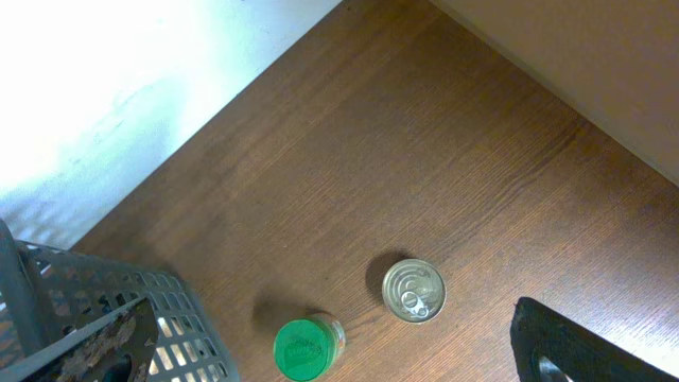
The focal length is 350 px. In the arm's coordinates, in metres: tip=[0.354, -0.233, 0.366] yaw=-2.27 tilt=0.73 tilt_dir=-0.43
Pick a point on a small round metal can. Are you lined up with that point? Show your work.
Small round metal can: pixel (414, 287)
Where the gripper would land if lowered vertically: (402, 291)
Gap right in the picture ~ 0.014 m
Gap up in the picture ~ 0.005 m
Picture right, in the arm's axes = (cos(yaw), sin(yaw)) = (cos(-2.27), sin(-2.27)) = (-0.644, -0.765)
Picture up, in the arm's axes = (-sin(yaw), cos(yaw)) = (0.765, -0.644)
Move = gap right * picture right + gap up * picture up = 0.014 * (-0.644, -0.765) + 0.005 * (0.765, -0.644) = (-0.005, -0.014) m
Goal = tip + move = (0.354, -0.233) + (-0.005, -0.014) = (0.349, -0.247) m
Distance to move = sqrt((-0.005)**2 + (-0.014)**2) = 0.015 m
Lined up (within 0.02 m)? 0.015 < 0.02, so yes
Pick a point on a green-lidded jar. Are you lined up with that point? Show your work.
Green-lidded jar: pixel (310, 344)
Where the gripper would land if lowered vertically: (402, 291)
Gap right in the picture ~ -0.100 m
Gap up in the picture ~ -0.057 m
Picture right, in the arm's axes = (cos(yaw), sin(yaw)) = (cos(-2.27), sin(-2.27)) = (-0.644, -0.765)
Picture up, in the arm's axes = (-sin(yaw), cos(yaw)) = (0.765, -0.644)
Move = gap right * picture right + gap up * picture up = -0.100 * (-0.644, -0.765) + (-0.057) * (0.765, -0.644) = (0.021, 0.113) m
Goal = tip + move = (0.354, -0.233) + (0.021, 0.113) = (0.375, -0.120) m
Distance to move = sqrt(0.021**2 + 0.113**2) = 0.115 m
Lined up (within 0.02 m)? 0.115 >= 0.02, so no
